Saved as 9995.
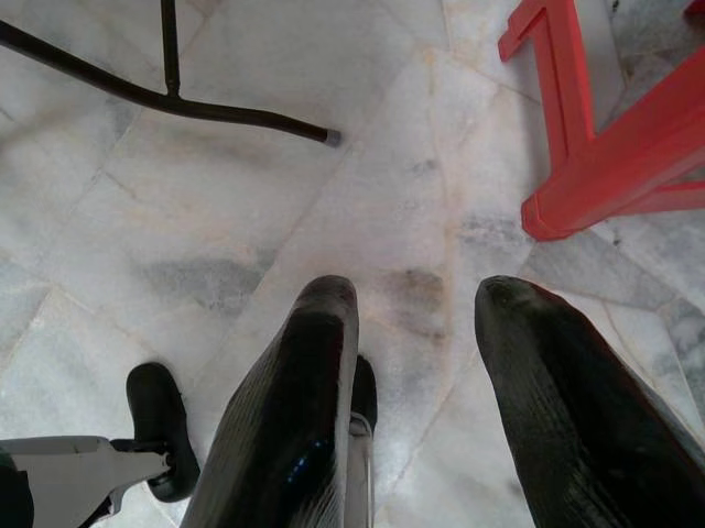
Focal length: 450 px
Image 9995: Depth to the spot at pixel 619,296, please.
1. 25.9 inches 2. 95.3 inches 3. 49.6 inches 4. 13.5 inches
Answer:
1. 25.9 inches
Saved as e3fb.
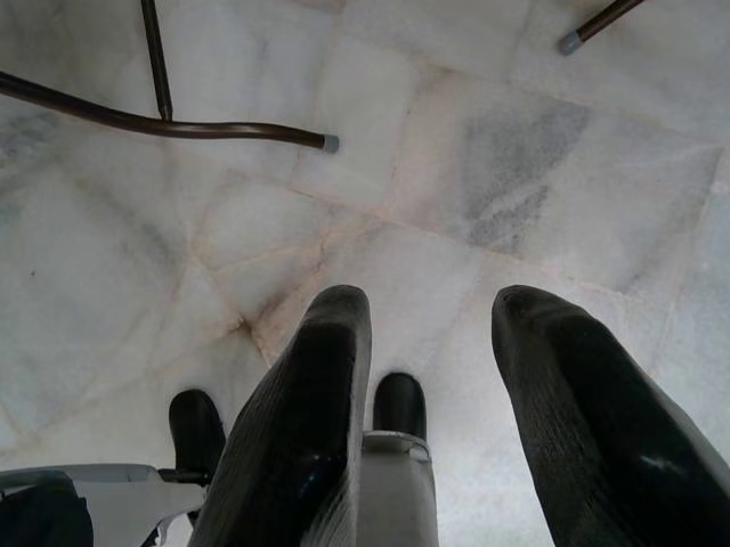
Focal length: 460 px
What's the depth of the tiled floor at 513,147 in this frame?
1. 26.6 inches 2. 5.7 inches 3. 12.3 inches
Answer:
1. 26.6 inches
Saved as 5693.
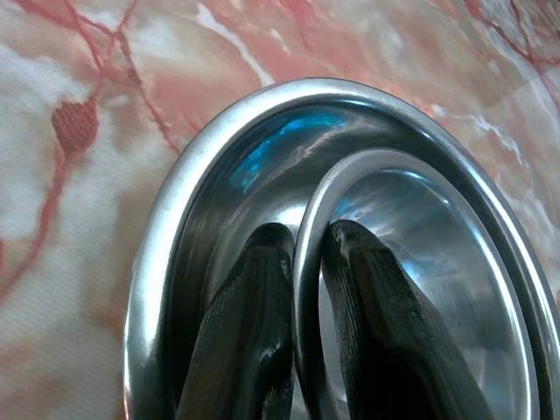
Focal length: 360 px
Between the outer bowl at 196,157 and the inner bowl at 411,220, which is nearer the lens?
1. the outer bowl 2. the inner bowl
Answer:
1. the outer bowl
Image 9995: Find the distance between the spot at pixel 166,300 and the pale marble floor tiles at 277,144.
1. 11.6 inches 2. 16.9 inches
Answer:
1. 11.6 inches
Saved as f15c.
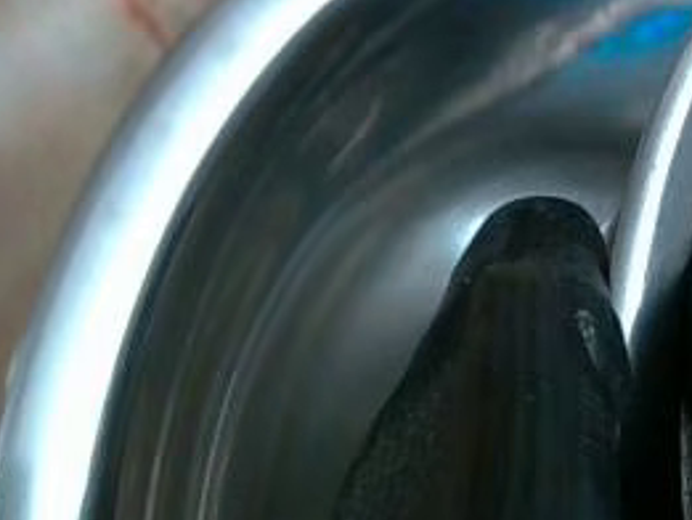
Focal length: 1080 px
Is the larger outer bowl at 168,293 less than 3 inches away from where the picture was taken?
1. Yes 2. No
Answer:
2. No
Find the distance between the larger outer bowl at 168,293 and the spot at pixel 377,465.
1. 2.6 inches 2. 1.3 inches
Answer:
2. 1.3 inches
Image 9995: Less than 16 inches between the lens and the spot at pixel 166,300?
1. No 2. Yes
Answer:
1. No
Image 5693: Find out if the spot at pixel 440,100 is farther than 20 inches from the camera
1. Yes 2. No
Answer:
2. No
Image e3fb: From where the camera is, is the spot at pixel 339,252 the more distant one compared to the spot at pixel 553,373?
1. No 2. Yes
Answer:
2. Yes
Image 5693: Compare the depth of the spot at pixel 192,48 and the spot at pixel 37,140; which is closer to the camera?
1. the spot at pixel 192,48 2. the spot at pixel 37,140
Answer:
2. the spot at pixel 37,140
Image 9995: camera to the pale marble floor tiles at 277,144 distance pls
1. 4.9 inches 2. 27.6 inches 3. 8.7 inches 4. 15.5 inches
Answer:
2. 27.6 inches
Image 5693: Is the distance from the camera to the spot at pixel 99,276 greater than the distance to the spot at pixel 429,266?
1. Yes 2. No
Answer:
2. No
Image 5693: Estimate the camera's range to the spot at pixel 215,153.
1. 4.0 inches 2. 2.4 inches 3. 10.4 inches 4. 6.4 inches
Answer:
1. 4.0 inches
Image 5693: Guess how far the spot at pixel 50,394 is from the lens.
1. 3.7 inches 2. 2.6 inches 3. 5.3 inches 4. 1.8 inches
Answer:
1. 3.7 inches
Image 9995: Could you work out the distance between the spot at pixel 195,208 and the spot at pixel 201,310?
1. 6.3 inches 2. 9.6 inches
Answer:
1. 6.3 inches
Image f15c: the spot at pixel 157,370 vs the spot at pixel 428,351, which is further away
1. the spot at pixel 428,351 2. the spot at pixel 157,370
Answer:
2. the spot at pixel 157,370
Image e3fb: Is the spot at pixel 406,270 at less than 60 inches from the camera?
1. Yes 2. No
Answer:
1. Yes
